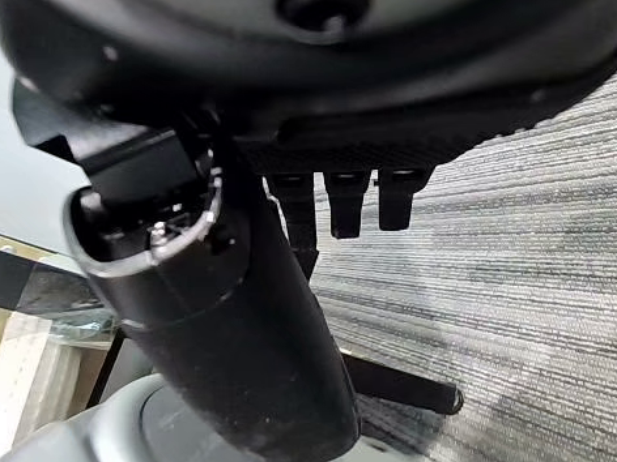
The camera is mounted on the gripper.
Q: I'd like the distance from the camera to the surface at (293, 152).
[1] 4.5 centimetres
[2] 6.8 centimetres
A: [2]
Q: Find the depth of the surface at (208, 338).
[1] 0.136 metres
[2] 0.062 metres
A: [2]
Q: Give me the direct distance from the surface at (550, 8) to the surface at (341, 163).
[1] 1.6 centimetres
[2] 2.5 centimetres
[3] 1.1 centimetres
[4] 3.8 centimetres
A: [4]
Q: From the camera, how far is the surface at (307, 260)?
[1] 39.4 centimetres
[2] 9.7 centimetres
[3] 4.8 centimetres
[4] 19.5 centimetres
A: [4]
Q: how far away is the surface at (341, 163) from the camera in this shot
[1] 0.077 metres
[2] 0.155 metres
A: [1]
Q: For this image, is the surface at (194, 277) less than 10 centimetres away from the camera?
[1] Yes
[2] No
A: [1]
